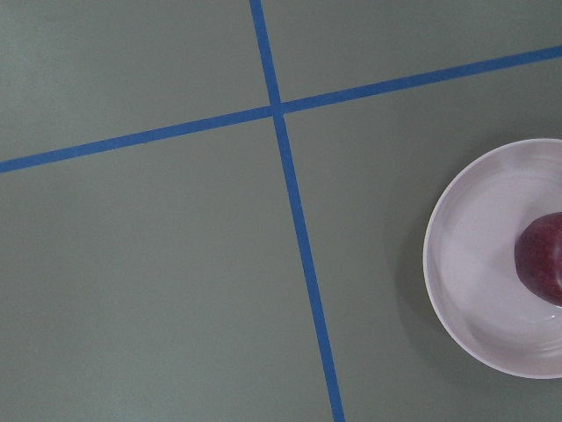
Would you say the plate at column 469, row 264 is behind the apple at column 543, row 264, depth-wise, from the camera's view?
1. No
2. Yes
2
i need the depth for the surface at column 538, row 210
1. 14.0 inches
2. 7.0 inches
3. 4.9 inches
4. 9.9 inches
1
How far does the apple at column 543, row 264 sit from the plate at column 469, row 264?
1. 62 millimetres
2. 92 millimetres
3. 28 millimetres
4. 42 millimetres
1
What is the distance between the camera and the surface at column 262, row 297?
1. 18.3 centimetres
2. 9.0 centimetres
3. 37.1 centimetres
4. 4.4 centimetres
3
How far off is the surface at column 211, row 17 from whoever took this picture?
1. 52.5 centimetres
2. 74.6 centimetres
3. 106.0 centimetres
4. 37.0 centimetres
4
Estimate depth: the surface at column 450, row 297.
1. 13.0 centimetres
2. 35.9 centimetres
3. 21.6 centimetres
2
